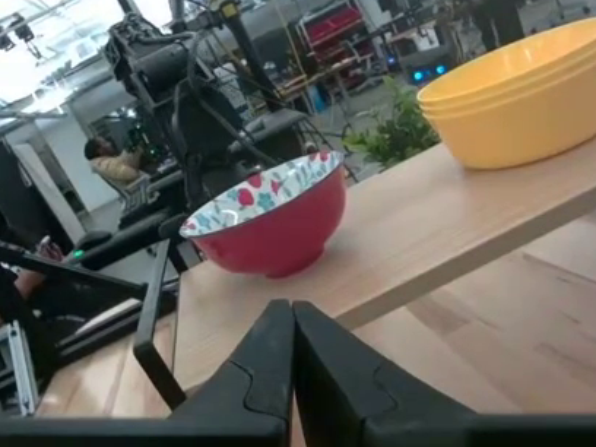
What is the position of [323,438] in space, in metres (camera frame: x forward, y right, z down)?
(0.078, 0.004, 0.036)

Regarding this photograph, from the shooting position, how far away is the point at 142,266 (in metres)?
1.12

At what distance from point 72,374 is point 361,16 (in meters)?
3.70

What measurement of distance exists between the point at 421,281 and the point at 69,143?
13.105ft

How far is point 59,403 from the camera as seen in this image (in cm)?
62.5

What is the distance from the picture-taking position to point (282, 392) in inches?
2.54

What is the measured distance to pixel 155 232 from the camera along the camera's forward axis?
1193 millimetres

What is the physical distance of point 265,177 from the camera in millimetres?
382

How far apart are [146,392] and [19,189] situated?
312.0cm

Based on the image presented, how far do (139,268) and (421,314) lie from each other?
82.0 cm

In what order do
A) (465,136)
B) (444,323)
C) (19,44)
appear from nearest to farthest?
(465,136), (444,323), (19,44)

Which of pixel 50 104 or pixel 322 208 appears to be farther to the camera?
pixel 50 104

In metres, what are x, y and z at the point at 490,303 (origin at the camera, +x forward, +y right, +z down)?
(0.454, 0.174, 0.073)

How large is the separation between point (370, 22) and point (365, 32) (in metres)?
0.08

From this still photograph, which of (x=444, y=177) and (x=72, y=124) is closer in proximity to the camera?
(x=444, y=177)

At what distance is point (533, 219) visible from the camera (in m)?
0.26

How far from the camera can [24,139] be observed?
357.8cm

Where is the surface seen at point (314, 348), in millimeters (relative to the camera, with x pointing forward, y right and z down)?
(81, 3, 21)

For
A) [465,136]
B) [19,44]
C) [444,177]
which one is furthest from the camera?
[19,44]

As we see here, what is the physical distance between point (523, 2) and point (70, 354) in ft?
13.38

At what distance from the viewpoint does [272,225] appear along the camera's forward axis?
0.27 m

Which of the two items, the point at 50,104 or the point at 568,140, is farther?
the point at 50,104

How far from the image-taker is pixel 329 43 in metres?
3.84
